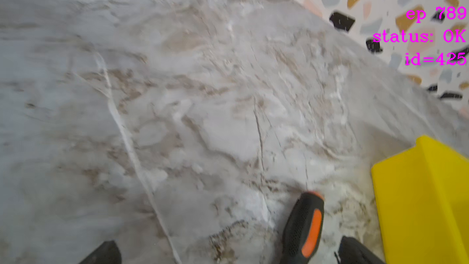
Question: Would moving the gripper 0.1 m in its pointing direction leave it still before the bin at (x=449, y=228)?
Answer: no

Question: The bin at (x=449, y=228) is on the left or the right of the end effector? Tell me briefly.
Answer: My answer: right.

